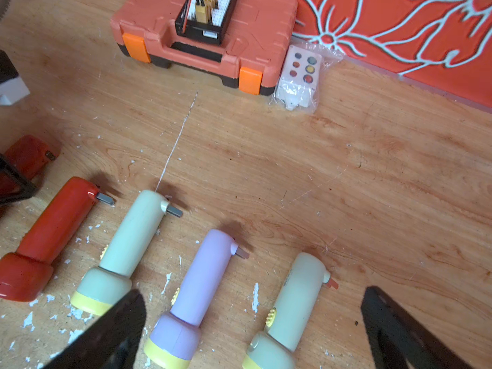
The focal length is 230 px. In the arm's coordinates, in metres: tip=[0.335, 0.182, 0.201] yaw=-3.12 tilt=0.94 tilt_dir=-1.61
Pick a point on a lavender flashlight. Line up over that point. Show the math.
Lavender flashlight: at (171, 344)
Spot straight below the gripper: (240, 297)
Offset right in the image ≈ -0.063 m
Offset up in the image ≈ -0.035 m
Image right, in the arm's axes = (cos(yaw), sin(yaw)) = (cos(-3.12), sin(-3.12)) = (-1.000, -0.022)
Image up, in the arm's axes = (-sin(yaw), cos(yaw)) = (0.022, -1.000)
Move = offset right × image right + offset up × image up = -0.063 × (-1.000, -0.022) + (-0.035) × (0.022, -1.000) = (0.062, 0.036) m
Target = tip + move = (0.335, 0.182) + (0.062, 0.036) = (0.397, 0.218) m
Distance to move = √(0.062² + 0.036²) = 0.072 m
Lined up before moving (within 0.02 m)? 0.072 ≥ 0.02, so no
